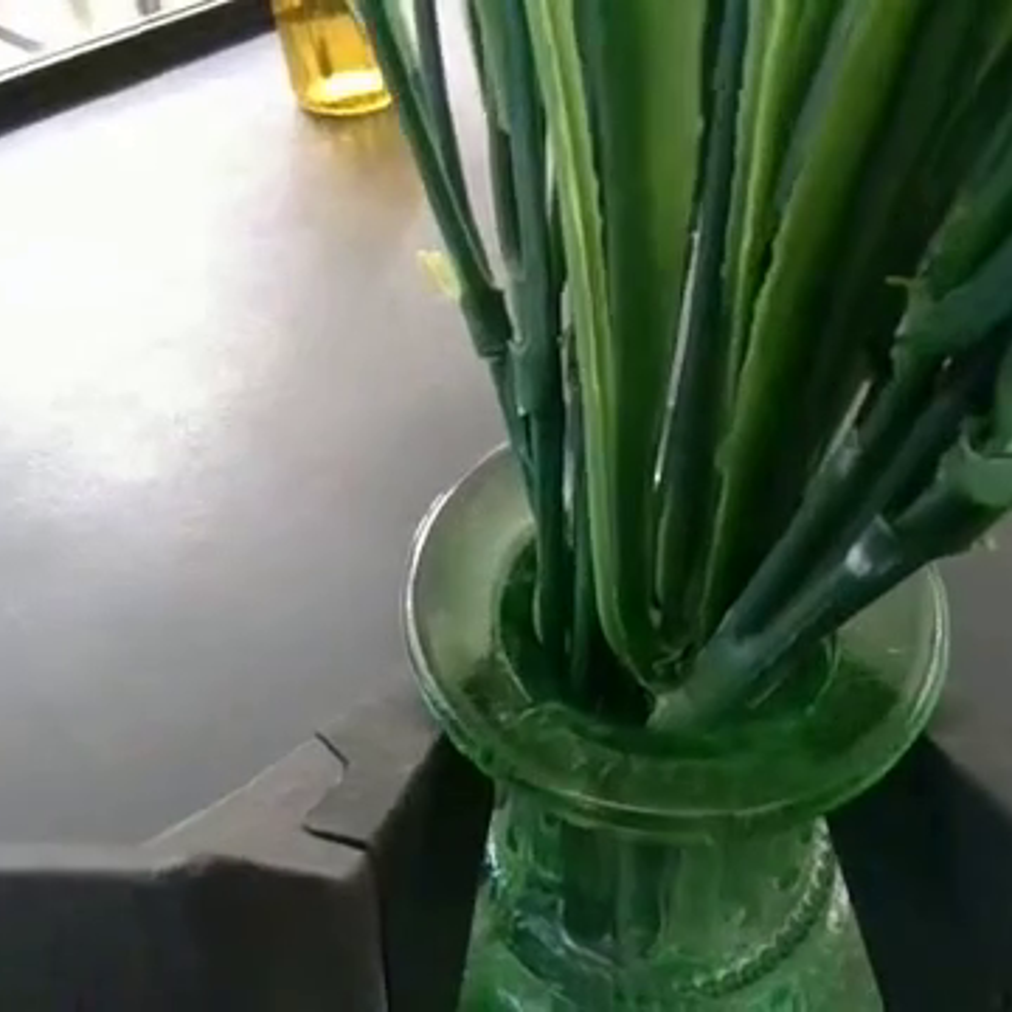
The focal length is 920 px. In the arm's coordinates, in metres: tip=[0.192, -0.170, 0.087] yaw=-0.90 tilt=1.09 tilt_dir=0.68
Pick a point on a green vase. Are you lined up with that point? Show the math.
Green vase: pixel (670, 760)
Spot straight below the gripper: (658, 673)
Gap right in the image ≈ -0.002 m
Gap up in the image ≈ -0.023 m
Image right, in the arm's axes = (cos(yaw), sin(yaw)) = (cos(-0.90), sin(-0.90)) = (0.622, -0.783)
Image up, in the arm's axes = (-sin(yaw), cos(yaw)) = (0.783, 0.622)
Move = gap right × image right + gap up × image up = -0.002 × (0.622, -0.783) + (-0.023) × (0.783, 0.622) = (-0.019, -0.013) m
Goal = tip + move = (0.192, -0.170) + (-0.019, -0.013) = (0.173, -0.183) m
Distance to move = √((-0.019)² + (-0.013)²) = 0.023 m
Lined up (within 0.02 m)? 0.023 ≥ 0.02, so no
